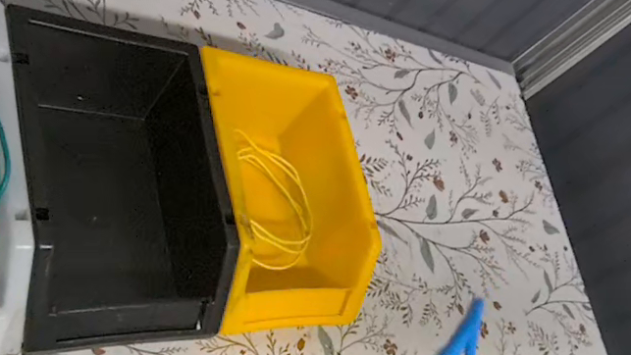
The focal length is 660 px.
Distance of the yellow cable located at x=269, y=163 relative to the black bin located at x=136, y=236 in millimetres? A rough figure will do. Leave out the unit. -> 138
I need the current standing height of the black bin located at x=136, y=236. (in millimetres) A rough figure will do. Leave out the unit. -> 78
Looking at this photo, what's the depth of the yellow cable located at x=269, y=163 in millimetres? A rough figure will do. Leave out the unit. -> 551
